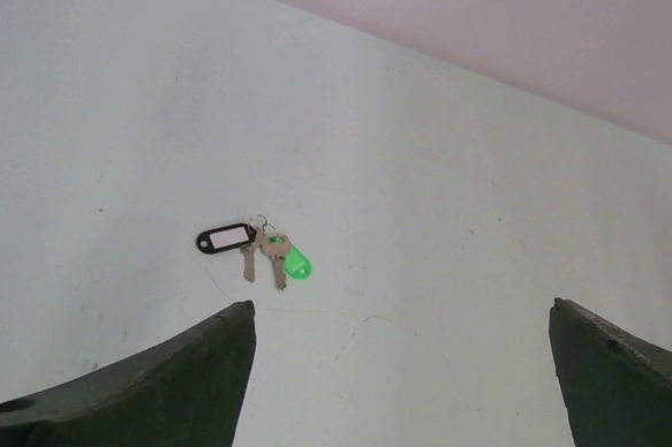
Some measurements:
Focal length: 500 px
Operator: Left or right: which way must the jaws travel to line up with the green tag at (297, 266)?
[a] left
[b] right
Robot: a
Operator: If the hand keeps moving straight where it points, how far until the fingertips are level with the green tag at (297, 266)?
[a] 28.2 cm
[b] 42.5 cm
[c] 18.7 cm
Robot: c
